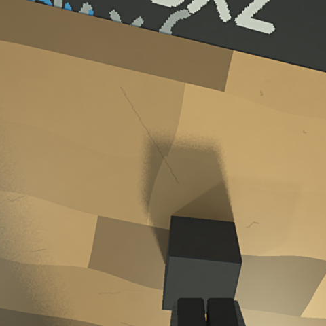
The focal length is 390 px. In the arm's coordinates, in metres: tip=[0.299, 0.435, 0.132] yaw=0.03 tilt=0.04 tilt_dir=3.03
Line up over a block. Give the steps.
Block: at (201, 260)
Where the gripper would land: (197, 163)
Offset right in the image ~ 0.002 m
Offset up in the image ~ -0.037 m
Image right, in the arm's axes = (cos(yaw), sin(yaw)) = (cos(0.03), sin(0.03)) = (1.000, 0.030)
Image up, in the arm's axes = (-sin(yaw), cos(yaw)) = (-0.030, 1.000)
Move = offset right * image right + offset up * image up = 0.002 * (1.000, 0.030) + (-0.037) * (-0.030, 1.000) = (0.003, -0.037) m
Goal = tip + move = (0.299, 0.435) + (0.003, -0.037) = (0.302, 0.398) m
Length of the move = sqrt(0.003**2 + (-0.037)**2) = 0.037 m
Lined up already (within 0.02 m)? 0.037 >= 0.02, so no
